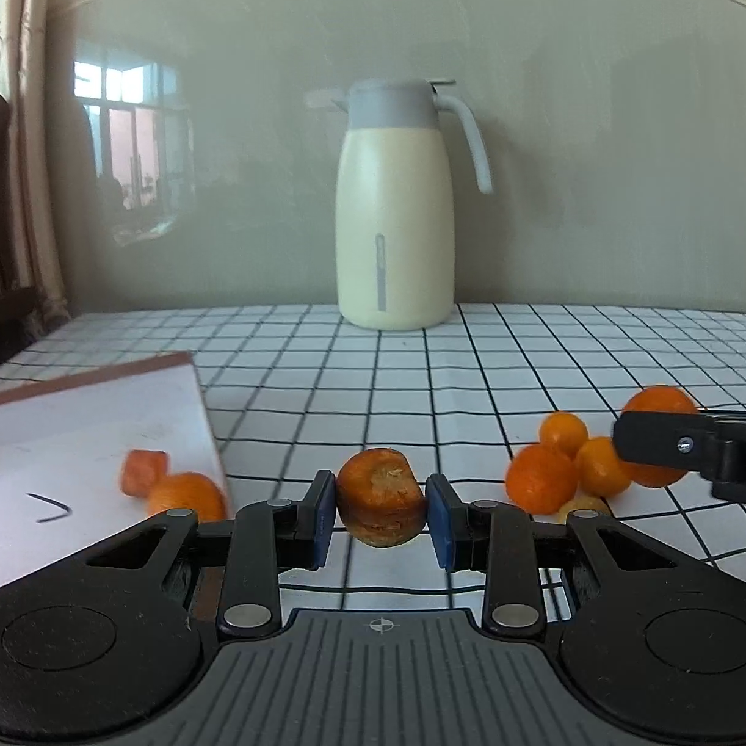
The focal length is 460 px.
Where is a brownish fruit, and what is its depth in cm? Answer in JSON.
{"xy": [380, 499], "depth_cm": 13.4}
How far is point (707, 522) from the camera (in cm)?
20.3
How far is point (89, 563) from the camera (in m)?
0.067
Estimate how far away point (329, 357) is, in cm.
42.9
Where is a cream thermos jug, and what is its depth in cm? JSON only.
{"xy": [394, 201], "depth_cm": 43.3}
